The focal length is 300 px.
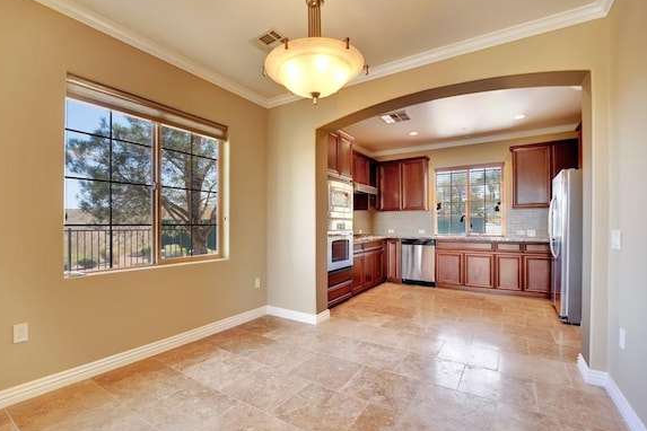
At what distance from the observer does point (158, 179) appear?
9.14 ft

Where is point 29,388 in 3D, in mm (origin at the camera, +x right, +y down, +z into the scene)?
(-1990, 1174, 1922)

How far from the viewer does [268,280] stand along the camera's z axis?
392cm

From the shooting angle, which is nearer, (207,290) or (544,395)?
(544,395)

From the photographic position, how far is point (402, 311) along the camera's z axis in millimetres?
4038

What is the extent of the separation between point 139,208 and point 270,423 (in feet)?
6.84

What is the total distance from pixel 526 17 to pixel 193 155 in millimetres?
3154

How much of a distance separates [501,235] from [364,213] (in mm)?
2547

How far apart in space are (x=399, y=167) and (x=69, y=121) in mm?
5323

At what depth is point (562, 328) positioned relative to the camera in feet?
11.4

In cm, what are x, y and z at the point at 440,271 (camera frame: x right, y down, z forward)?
(213, 103, 557)

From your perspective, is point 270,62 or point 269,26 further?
point 269,26

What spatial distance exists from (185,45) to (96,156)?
49.8 inches

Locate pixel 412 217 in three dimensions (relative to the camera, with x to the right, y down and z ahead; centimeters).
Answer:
(184, 4, 634)

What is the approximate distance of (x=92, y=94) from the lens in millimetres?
2312

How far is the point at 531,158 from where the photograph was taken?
5.19m

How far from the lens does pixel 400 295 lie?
4.99 metres

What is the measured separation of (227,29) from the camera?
2.52 m

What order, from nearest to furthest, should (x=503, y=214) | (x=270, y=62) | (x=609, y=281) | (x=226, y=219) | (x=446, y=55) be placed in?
(x=270, y=62)
(x=609, y=281)
(x=446, y=55)
(x=226, y=219)
(x=503, y=214)

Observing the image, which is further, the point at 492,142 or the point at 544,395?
the point at 492,142

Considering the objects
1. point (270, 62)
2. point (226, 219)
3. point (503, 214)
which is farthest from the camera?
point (503, 214)

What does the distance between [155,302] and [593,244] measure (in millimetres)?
3597

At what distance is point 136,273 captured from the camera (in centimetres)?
254
